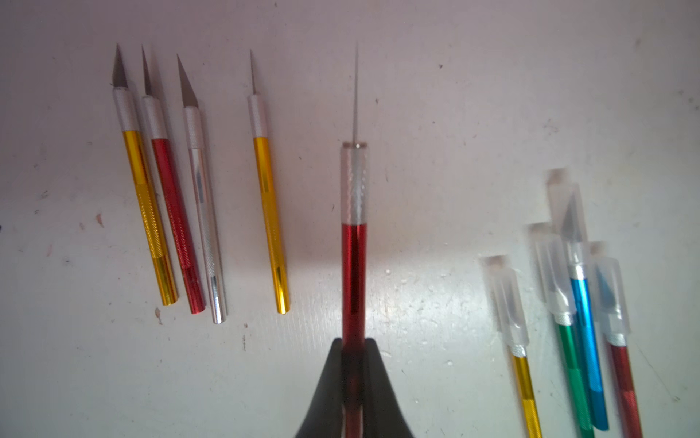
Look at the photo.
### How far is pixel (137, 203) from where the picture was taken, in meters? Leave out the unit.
0.141

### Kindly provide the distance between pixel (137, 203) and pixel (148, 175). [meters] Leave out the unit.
0.018

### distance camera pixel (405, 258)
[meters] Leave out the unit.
0.139

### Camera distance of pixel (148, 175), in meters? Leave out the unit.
0.137

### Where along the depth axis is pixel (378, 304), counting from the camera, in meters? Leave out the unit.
0.144

